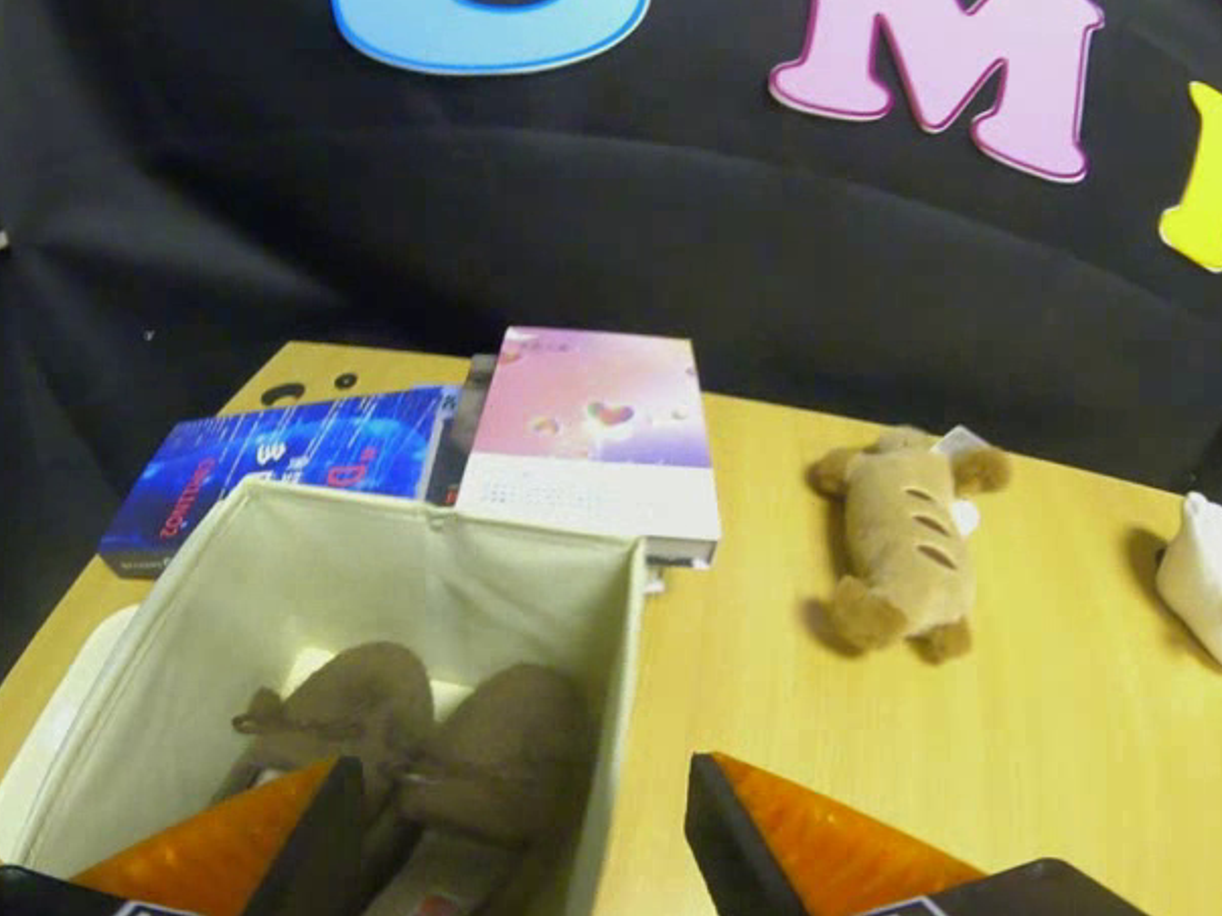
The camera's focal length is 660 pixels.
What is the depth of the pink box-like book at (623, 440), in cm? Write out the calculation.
True size ≈ 16.2 cm
Opposite edges: (482, 401), (712, 465)
Size in the image = sqrt((712 - 482)^2 + (465 - 401)^2) = 239 px
Depth = focal length * true size / size in the image = 660 * 16.2 / 239 = 44.7 cm
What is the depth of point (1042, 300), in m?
0.532
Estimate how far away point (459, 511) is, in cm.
27.1
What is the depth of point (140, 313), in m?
0.695
